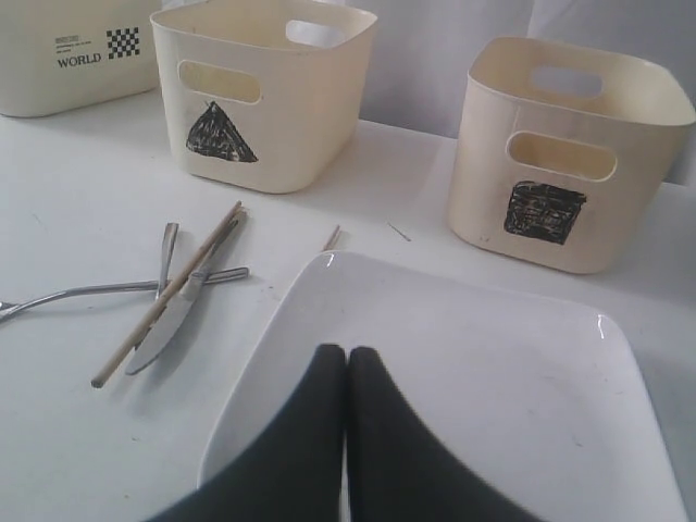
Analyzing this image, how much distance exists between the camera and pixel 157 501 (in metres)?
0.27

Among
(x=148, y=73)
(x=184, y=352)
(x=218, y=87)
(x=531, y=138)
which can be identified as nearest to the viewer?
(x=184, y=352)

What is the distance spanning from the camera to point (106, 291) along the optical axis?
393 mm

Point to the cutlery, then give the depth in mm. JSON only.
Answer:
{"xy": [166, 296], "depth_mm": 381}

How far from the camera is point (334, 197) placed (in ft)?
1.84

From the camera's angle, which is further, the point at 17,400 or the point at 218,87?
the point at 218,87

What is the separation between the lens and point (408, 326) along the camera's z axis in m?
0.39

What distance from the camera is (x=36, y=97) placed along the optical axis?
0.63m

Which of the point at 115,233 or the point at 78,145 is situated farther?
the point at 78,145

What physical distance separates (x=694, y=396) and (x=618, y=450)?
0.09 metres

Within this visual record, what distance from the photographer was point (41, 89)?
0.63 meters

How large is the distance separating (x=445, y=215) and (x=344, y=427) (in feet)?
1.53

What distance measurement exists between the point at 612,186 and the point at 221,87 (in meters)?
0.35

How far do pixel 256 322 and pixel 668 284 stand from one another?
36.1cm

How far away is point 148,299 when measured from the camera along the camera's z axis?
1.291 feet

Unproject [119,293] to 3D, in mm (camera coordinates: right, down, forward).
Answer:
(-168, 40, 397)

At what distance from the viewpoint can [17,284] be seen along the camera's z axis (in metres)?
0.40

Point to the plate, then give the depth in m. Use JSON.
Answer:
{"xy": [456, 371], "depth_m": 0.359}

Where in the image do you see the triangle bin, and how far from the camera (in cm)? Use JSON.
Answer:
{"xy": [261, 91], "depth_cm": 47.6}

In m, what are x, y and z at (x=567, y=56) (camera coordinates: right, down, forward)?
(0.226, -0.188, 0.556)
